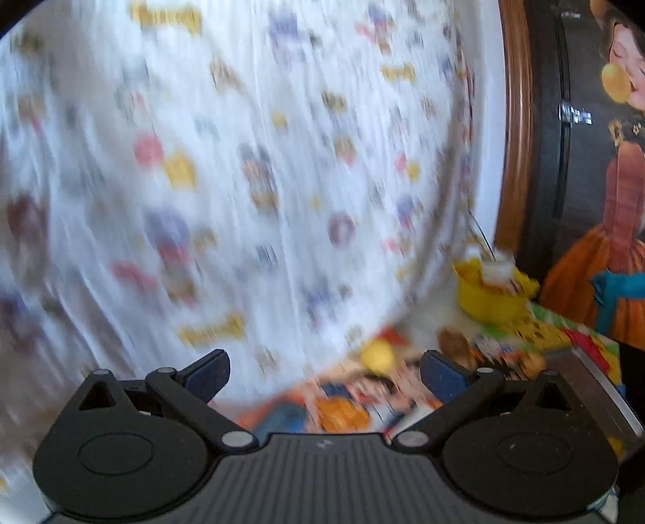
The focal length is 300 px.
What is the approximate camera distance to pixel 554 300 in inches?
31.78

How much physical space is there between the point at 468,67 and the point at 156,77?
0.678m

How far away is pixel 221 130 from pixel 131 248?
122 mm

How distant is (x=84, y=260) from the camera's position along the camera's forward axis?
176 mm

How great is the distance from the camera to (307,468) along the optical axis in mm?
50

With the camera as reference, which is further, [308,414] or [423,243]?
[423,243]

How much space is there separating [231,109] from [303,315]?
22.8cm

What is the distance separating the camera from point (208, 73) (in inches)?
7.54

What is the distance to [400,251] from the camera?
1.369 feet

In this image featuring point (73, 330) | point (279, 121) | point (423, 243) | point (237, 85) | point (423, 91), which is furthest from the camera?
point (423, 243)

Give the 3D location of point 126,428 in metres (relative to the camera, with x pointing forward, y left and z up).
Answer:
(0.054, 0.048, -0.036)

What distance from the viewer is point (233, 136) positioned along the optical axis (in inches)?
8.93

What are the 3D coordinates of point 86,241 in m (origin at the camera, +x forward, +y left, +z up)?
(0.172, 0.180, 0.030)

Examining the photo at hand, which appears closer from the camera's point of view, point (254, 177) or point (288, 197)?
point (254, 177)

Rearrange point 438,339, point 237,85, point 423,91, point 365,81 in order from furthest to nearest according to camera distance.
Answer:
1. point 438,339
2. point 423,91
3. point 365,81
4. point 237,85

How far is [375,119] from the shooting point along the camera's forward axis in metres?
0.322

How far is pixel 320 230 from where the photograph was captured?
31.2 cm

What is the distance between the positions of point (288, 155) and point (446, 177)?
1.259 ft

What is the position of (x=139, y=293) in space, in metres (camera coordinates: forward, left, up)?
(0.212, 0.152, -0.011)

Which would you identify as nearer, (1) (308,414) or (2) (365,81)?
(2) (365,81)

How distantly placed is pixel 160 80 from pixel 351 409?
1.475 feet

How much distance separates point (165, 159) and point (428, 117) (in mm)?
363

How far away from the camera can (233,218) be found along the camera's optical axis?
0.250m
